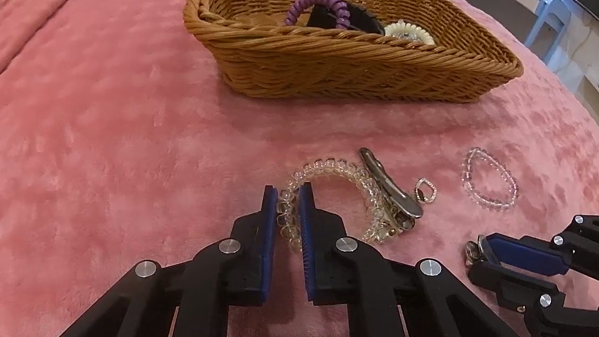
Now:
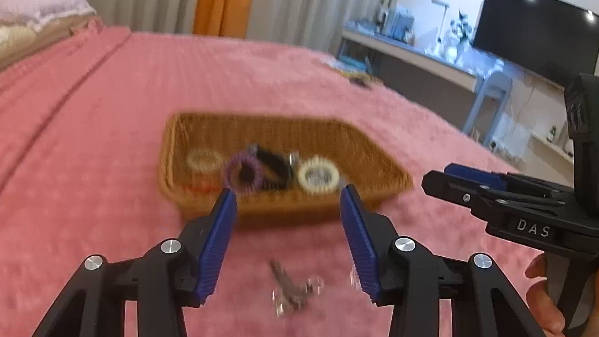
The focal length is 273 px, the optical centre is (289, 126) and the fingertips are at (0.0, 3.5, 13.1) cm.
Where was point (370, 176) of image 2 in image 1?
[470, 50]
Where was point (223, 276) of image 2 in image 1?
[296, 168]
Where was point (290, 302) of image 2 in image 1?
[393, 213]
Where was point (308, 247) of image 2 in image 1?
[407, 134]
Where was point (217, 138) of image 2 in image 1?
out of view
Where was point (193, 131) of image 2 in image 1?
out of view
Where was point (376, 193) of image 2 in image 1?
[489, 67]
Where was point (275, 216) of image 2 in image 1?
[367, 77]
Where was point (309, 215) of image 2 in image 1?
[408, 80]
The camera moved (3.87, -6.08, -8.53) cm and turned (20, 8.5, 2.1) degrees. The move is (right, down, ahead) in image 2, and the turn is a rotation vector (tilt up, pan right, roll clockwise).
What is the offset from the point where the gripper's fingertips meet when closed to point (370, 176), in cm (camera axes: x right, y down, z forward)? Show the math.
Match in image 1: (470, 50)
Lens distortion: too large to triangulate
Depth ≈ 37.1 cm
Right of the camera ≈ 11.5 cm
Down from the camera ≈ 7.0 cm
Offset = (right, down, depth) − fingertips = (11.5, 7.0, 37.1) − (0.0, 3.5, 13.1) = (11.5, 3.5, 24.0) cm
Between the fingers? no
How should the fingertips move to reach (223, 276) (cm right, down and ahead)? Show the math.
Match in image 1: (296, 168)
Lens distortion: too large to triangulate
Depth ≈ 21.0 cm
Right of the camera ≈ -5.8 cm
Down from the camera ≈ 13.3 cm
Offset = (right, down, depth) − fingertips = (-5.8, 13.3, 21.0) − (0.0, 3.5, 13.1) = (-5.8, 9.8, 7.9) cm
Between the fingers? no
